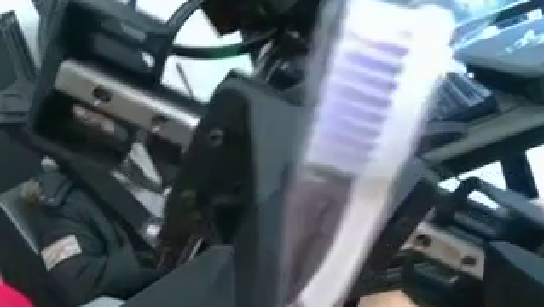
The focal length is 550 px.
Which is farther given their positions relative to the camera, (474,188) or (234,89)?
(474,188)

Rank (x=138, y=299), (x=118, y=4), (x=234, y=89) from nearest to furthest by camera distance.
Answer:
(x=138, y=299) → (x=234, y=89) → (x=118, y=4)

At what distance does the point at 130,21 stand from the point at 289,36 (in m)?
0.088

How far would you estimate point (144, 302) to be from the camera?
3.10 inches

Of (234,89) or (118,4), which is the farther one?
(118,4)

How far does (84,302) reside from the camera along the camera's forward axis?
1.251 meters

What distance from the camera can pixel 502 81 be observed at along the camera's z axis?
1059mm

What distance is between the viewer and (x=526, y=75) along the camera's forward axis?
95.1 centimetres

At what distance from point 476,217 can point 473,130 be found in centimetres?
82.8

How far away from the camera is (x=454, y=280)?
0.214 metres

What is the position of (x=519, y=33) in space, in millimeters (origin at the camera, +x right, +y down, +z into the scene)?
(569, -277, 1233)

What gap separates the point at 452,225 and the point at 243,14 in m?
0.124

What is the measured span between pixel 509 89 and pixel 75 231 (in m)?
1.026

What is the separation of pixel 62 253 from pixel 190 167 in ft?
4.108

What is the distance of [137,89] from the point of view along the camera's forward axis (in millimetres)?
185

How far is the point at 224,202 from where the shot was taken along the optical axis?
172mm

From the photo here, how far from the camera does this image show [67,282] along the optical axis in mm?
1272

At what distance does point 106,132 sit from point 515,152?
0.895 meters

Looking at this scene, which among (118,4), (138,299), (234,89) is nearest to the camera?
(138,299)

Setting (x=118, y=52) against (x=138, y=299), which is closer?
(x=138, y=299)

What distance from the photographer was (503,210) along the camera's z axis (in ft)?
0.612

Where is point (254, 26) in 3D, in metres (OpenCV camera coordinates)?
(-0.007, -0.055, 0.243)

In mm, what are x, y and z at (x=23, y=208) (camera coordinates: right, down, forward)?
(-623, 140, 1432)
